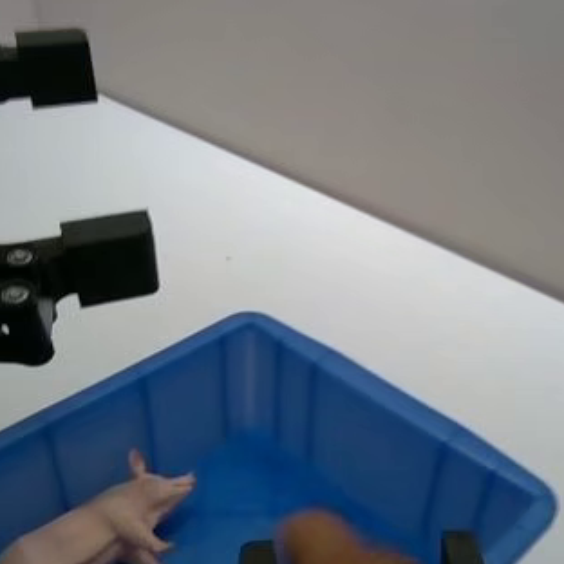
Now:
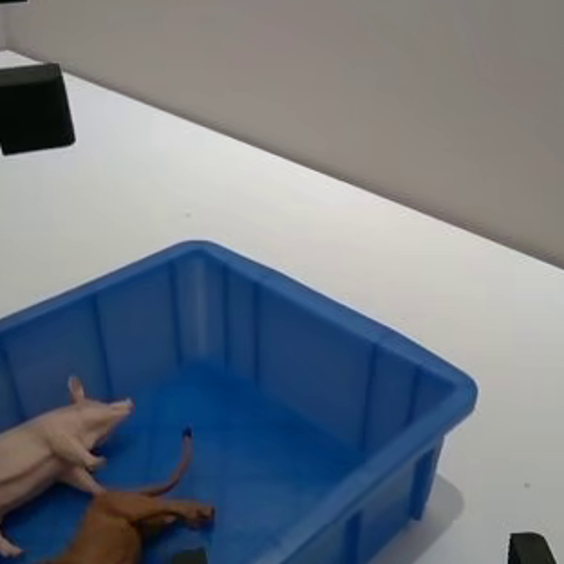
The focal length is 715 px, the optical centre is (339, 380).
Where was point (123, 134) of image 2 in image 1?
[156, 163]
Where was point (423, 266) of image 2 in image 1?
[471, 322]
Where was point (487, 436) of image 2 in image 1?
hidden
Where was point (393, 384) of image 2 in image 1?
[462, 484]
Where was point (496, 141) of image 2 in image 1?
[549, 193]
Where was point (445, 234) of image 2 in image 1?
[491, 284]
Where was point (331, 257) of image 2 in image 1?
[376, 310]
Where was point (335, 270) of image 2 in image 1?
[380, 325]
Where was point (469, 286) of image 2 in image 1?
[518, 346]
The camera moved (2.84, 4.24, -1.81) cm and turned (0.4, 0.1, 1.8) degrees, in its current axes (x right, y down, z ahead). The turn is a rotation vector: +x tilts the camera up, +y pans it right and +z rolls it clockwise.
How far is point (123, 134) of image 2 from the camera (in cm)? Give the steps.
Same point in image 1: (156, 163)
Lens distortion: small
Corrected for the turn = (156, 163) rotated by (-0.4, -0.1, -1.8) degrees = (148, 174)
Disparity in y = 174 - 134 = 40 px
Pixels from centre = 174 - 380 = -206 px
Depth = (focal length * move down - pixels from centre * move ahead) / disparity = (715 * 4.24 - (-206) * (-1.81)) / 40 = (3031.6 - 372.86) / 40 = 2658.74 / 40 = 66.5 cm
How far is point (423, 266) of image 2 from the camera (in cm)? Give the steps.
Same point in image 1: (471, 322)
Lens distortion: small
Corrected for the turn = (471, 322) rotated by (-0.4, -0.1, -1.8) degrees = (468, 323)
Disparity in y = 323 - 266 = 57 px
Pixels from centre = 323 - 380 = -57 px
Depth = (focal length * move down - pixels from centre * move ahead) / disparity = (715 * 4.24 - (-57) * (-1.81)) / 57 = (3031.6 - 103.17) / 57 = 2928.43 / 57 = 51.4 cm
